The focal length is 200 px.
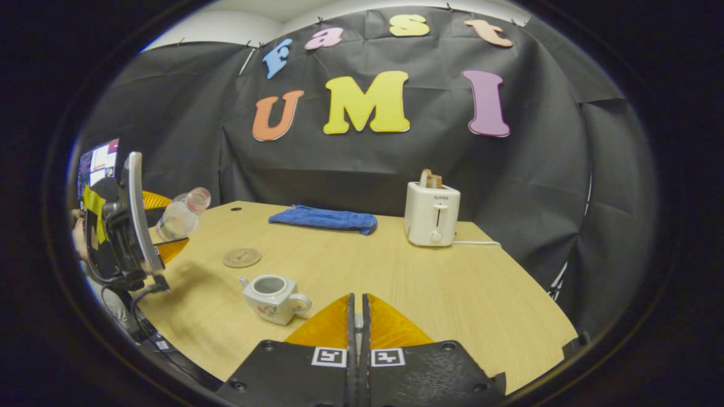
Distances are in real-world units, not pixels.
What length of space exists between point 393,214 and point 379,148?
11.40 inches

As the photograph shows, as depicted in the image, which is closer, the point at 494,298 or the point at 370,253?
the point at 494,298

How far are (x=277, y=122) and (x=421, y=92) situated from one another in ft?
2.283

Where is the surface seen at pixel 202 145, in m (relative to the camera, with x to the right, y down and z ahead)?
(-0.944, -0.399, 0.825)

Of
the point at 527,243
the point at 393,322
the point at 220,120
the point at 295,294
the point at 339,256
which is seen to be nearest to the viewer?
the point at 393,322

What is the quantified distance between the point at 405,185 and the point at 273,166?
2.069 feet

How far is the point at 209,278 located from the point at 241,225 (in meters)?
0.348

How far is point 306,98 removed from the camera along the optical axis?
0.784m

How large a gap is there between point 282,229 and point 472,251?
574mm

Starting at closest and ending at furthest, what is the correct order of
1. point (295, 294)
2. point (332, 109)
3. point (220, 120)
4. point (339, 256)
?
point (295, 294), point (339, 256), point (332, 109), point (220, 120)

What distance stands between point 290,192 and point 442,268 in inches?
29.17

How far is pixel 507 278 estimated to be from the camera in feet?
0.986

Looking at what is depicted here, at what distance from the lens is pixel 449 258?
423mm

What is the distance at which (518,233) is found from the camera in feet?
1.811

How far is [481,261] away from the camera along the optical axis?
39.3 cm

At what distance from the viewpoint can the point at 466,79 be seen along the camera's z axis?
0.493 metres

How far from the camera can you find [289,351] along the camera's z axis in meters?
0.058

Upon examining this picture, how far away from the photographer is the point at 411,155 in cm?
66.5

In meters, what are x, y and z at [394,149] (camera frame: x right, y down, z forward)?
(0.118, -0.225, 0.688)

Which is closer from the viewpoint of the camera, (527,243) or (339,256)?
(339,256)

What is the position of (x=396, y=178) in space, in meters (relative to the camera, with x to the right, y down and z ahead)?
(0.127, -0.102, 0.706)

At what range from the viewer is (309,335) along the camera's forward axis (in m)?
0.078
